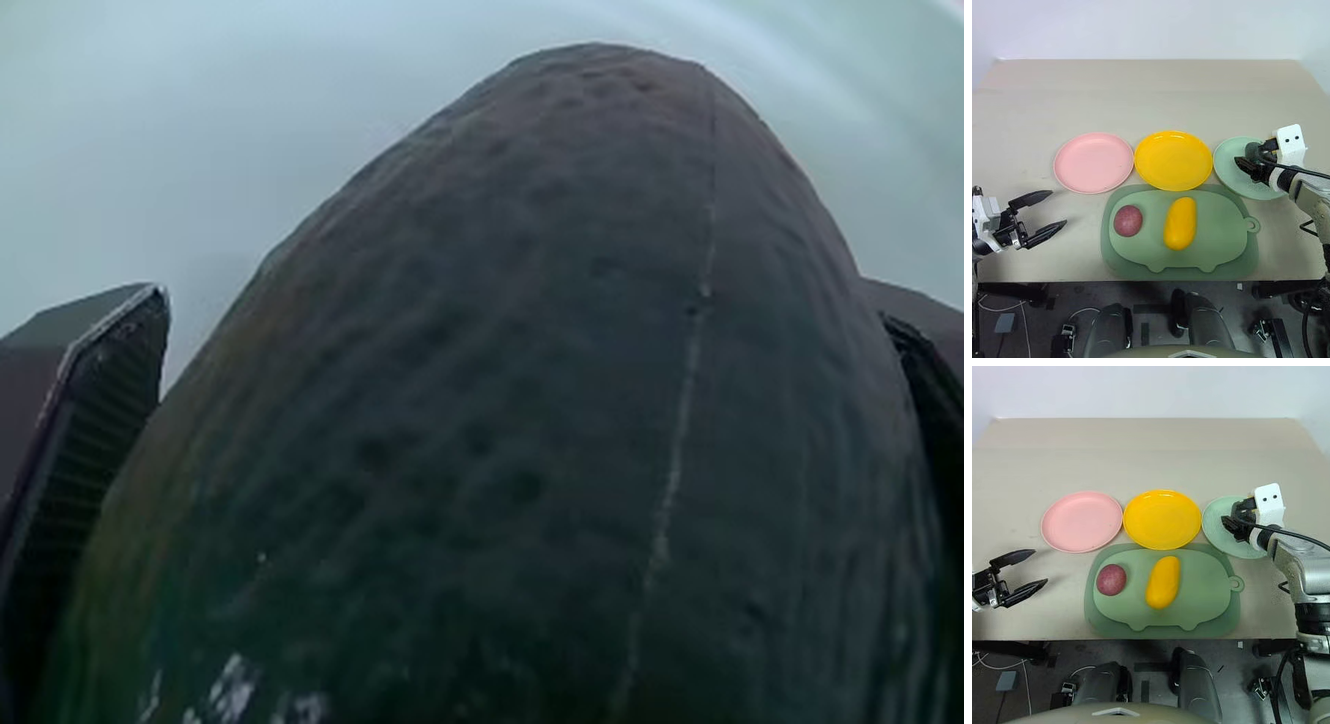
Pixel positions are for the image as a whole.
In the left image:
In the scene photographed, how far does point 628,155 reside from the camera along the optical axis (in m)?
0.073

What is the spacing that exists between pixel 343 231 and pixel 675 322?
22mm

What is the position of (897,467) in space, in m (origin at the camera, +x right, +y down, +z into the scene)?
(0.024, 0.006, 0.067)

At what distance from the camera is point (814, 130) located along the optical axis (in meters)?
0.144

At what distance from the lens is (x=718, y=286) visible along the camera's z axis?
65 mm

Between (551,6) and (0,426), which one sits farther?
(551,6)

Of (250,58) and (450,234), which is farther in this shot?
(250,58)

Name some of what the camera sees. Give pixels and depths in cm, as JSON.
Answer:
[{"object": "dark green avocado", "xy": [559, 501], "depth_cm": 5.6}]

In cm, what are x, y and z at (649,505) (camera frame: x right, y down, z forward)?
(0.8, 0.7, 5.7)

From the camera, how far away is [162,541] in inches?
2.29

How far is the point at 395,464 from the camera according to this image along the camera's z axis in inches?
2.24

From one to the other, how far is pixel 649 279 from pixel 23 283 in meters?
0.079

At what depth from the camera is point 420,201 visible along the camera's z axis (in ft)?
0.230

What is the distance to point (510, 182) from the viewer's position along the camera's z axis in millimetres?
70

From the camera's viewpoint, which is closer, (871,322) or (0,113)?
(871,322)

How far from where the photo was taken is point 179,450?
0.201 feet

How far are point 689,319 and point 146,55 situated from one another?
94 millimetres
